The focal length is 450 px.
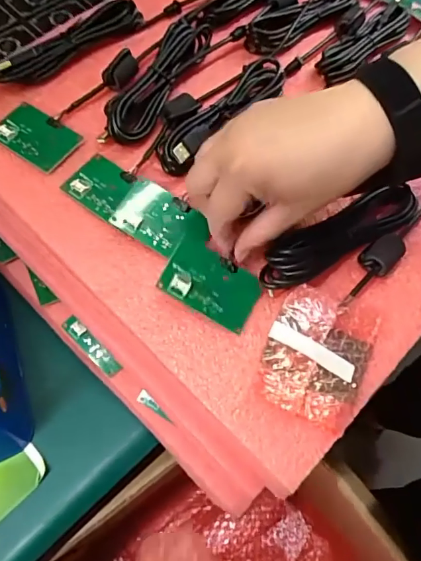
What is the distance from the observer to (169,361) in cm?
31.9

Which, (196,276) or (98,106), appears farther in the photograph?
(98,106)

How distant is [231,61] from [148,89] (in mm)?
102

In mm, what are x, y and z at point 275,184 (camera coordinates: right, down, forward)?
(38, -57, 267)

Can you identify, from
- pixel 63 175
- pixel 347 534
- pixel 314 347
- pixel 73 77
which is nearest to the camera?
pixel 314 347

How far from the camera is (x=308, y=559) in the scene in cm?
60.8

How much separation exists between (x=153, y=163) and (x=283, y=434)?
0.238 m

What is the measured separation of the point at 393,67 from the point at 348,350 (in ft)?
0.596

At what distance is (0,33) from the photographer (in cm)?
64.1

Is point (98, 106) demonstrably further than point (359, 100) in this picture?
Yes

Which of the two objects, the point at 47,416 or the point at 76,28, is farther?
the point at 47,416

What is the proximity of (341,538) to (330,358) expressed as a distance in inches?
17.64

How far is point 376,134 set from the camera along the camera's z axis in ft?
0.838

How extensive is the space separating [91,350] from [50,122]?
207mm

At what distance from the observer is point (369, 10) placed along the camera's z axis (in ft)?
1.569

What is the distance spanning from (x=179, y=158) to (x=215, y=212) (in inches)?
3.18

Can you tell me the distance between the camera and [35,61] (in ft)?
1.264

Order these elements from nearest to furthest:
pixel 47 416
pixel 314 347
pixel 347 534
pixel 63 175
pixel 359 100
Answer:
pixel 359 100
pixel 314 347
pixel 63 175
pixel 47 416
pixel 347 534

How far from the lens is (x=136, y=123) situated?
1.286 ft

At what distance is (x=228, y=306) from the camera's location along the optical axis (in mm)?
323

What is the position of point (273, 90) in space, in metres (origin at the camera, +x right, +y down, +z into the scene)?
(0.057, -0.171, 0.402)

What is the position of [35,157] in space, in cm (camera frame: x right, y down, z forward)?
(-14.4, -10.1, 36.8)

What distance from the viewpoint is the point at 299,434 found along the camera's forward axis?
30.0 cm
